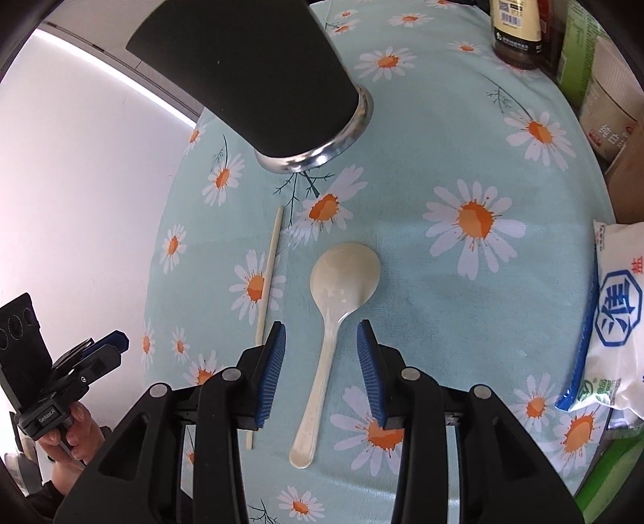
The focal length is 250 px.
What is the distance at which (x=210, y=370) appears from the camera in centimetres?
18.7

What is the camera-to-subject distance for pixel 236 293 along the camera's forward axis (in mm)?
189

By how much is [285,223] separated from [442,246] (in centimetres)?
11.1

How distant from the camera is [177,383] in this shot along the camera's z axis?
8.13 inches

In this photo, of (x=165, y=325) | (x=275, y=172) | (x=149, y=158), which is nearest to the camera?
(x=275, y=172)

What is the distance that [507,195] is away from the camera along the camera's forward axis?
113mm

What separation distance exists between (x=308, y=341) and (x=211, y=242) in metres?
0.136

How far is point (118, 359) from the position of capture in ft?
0.411

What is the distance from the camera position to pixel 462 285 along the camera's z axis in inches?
4.65

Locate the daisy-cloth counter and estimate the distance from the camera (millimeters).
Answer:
[463,153], 130 millimeters

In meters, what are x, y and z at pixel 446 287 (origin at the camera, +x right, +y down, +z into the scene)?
(0.069, 0.011, 0.122)

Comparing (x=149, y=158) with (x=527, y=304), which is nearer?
(x=527, y=304)

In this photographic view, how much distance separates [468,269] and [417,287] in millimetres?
31

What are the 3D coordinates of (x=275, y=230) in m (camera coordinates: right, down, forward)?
(-0.033, -0.028, 0.181)

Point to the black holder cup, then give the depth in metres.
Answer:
(257, 77), 0.107 metres

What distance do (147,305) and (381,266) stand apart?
0.954ft

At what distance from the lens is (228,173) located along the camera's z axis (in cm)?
23.2

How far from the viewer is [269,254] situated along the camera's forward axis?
0.178 metres

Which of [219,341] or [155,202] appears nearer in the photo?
[219,341]

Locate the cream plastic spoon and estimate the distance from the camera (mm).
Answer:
(336, 306), 138 mm
